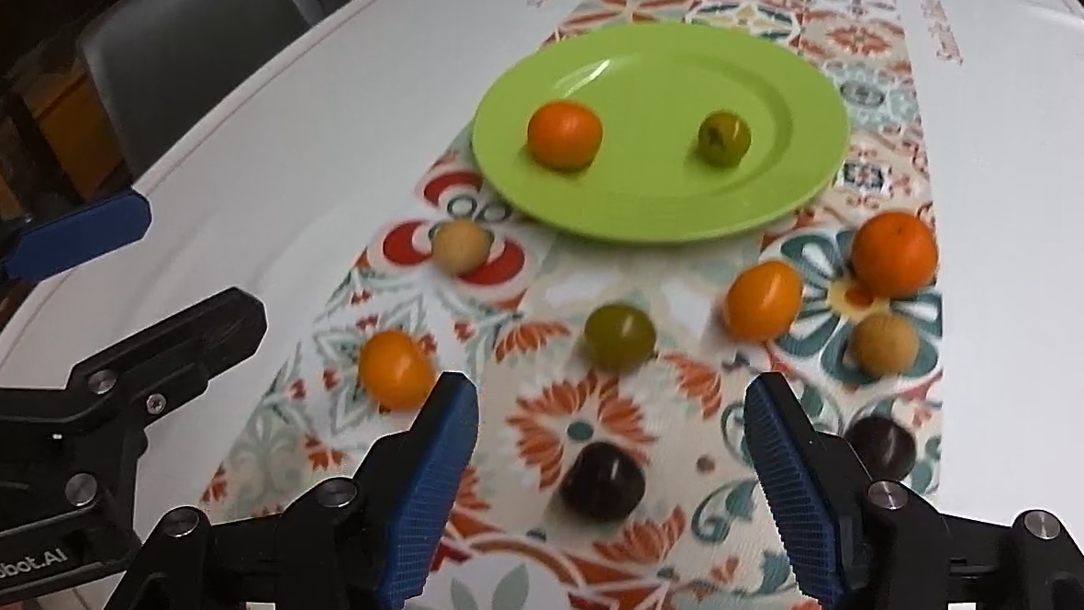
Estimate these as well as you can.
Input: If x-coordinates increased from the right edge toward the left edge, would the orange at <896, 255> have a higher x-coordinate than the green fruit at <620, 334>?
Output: no
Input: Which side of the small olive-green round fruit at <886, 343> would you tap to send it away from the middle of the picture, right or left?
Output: left
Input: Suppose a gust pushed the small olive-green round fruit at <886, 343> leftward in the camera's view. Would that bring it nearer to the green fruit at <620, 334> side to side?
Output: yes
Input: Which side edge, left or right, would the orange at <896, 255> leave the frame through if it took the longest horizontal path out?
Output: left
